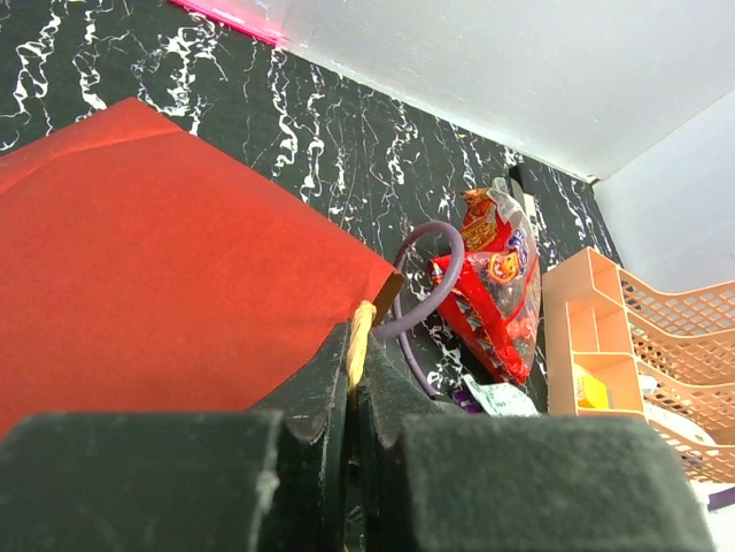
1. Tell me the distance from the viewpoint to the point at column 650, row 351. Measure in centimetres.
68.2 centimetres.
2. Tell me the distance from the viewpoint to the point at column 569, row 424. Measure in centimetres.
3.3 centimetres.
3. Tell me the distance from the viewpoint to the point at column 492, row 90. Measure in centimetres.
79.6 centimetres.
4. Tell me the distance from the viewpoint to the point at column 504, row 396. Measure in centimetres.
50.6 centimetres.
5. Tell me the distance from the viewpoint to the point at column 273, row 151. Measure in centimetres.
55.8 centimetres.
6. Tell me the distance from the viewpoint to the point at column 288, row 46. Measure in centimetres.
67.7 centimetres.
